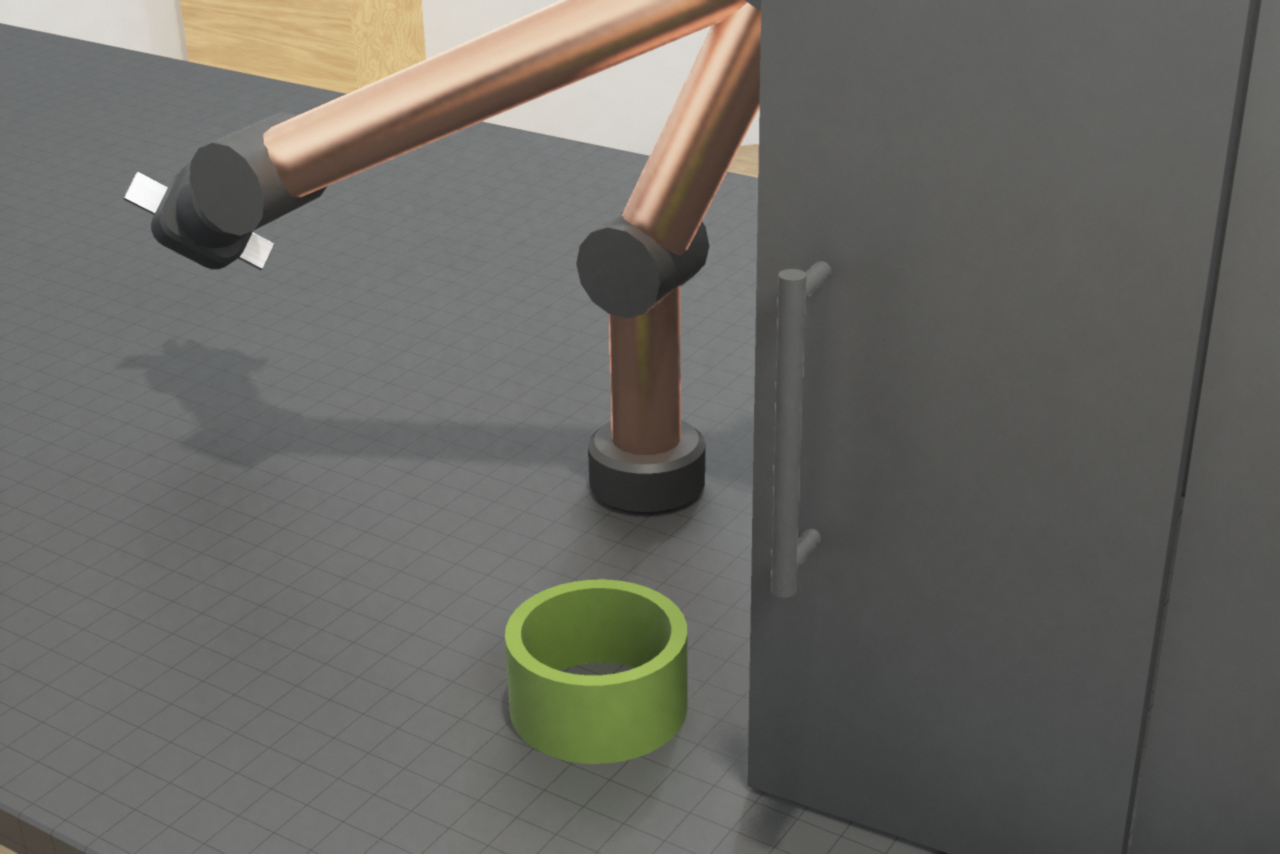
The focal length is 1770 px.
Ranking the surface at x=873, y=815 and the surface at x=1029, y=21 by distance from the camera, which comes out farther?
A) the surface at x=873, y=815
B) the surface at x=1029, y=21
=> A) the surface at x=873, y=815
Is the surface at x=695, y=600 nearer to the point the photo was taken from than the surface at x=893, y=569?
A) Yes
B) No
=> B) No
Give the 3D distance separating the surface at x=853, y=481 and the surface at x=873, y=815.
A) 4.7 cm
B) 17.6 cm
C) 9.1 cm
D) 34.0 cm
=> B) 17.6 cm
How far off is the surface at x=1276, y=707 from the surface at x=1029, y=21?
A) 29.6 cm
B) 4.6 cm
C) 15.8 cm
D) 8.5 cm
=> A) 29.6 cm
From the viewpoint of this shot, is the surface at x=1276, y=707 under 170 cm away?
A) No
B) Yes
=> B) Yes
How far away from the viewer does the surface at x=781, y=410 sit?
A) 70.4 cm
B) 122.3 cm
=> A) 70.4 cm
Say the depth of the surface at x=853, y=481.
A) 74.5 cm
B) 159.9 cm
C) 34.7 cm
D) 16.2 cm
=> A) 74.5 cm
